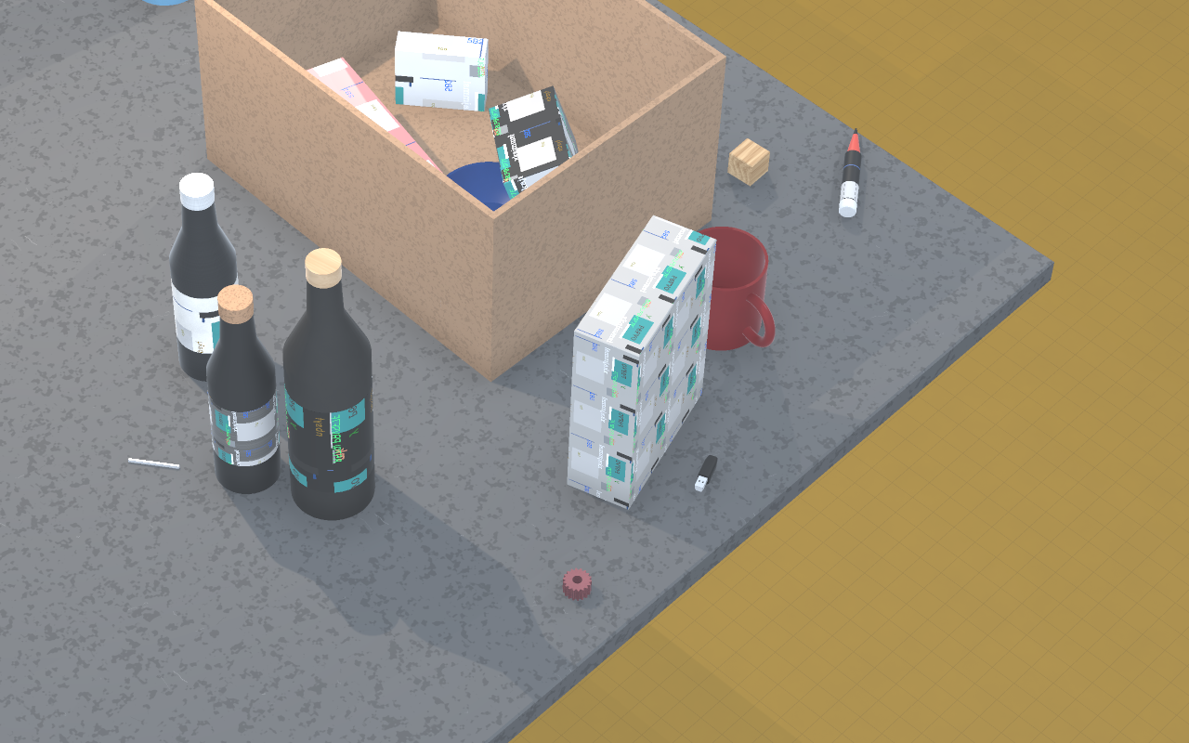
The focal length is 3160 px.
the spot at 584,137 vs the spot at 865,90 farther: The spot at 865,90.
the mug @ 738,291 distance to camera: 292 centimetres.
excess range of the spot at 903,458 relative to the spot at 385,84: 51 centimetres.
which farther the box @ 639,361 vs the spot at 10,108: The spot at 10,108.
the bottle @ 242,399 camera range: 275 centimetres.
